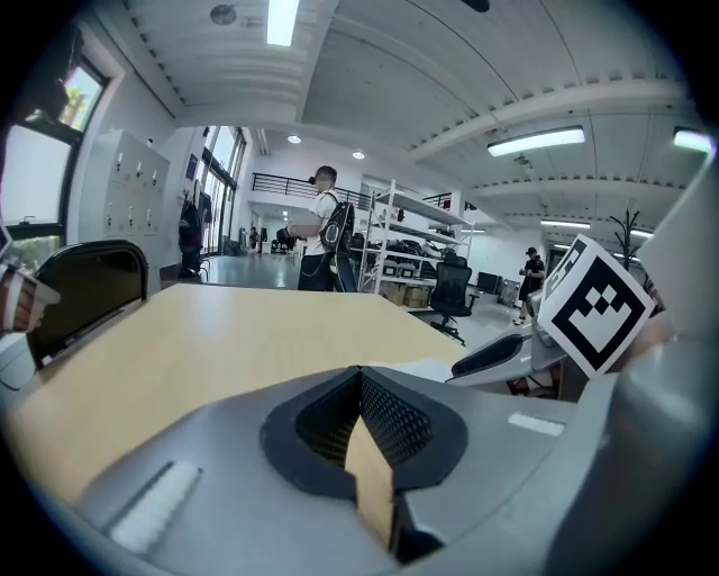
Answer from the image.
> Please report the distance between the lens and point (437,339).
1) 2041 mm
2) 982 mm
3) 4242 mm
4) 473 mm
4
> Estimate depth: point (502,266).
1) 15228 mm
2) 4793 mm
3) 8544 mm
4) 27143 mm
2
> Please determine whether point (238,368) is closer to the camera than point (422,161).
1) No
2) Yes
2
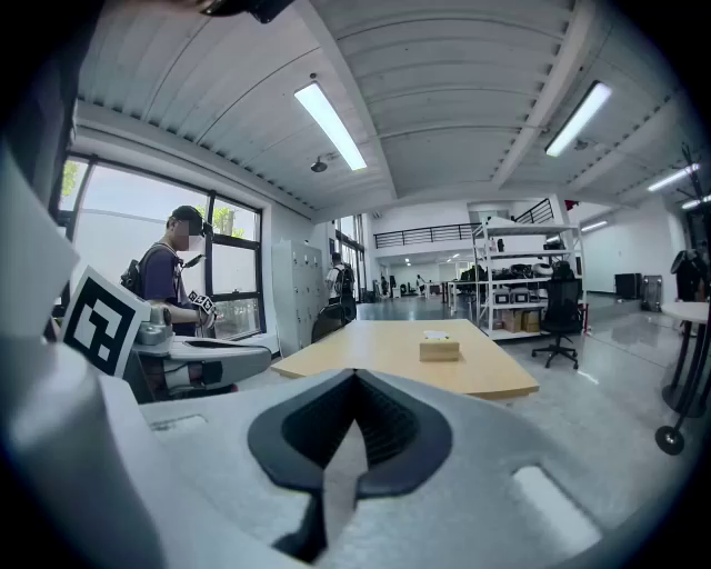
> Please report the distance between the lens and point (443,199).
1) 12530 mm
2) 1272 mm
3) 5845 mm
4) 2727 mm
4
> Estimate depth: point (296,348).
1) 9159 mm
2) 2365 mm
3) 1202 mm
4) 4654 mm
2
> Please determine whether point (299,146) is closer to the camera than point (284,201).
1) No
2) Yes
2
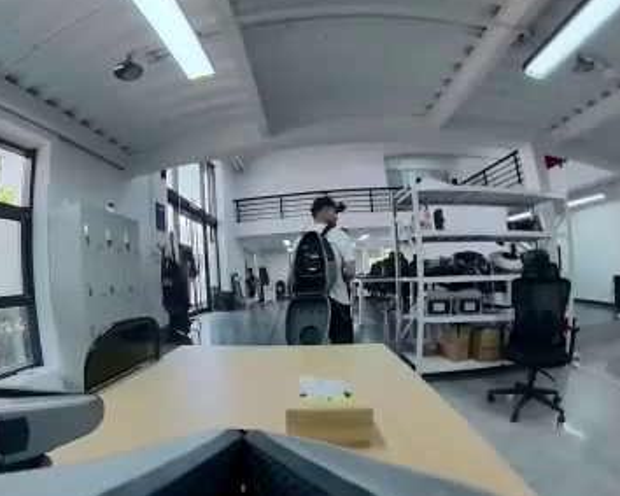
> Please report the distance between the lens and point (228,120).
1) 1493 mm
2) 2740 mm
3) 5030 mm
4) 9231 mm
2
> Estimate depth: point (20,230).
1) 1526 mm
2) 2813 mm
1
> Please determine whether point (242,216) is closer to the camera than point (242,67).
1) No
2) Yes
1
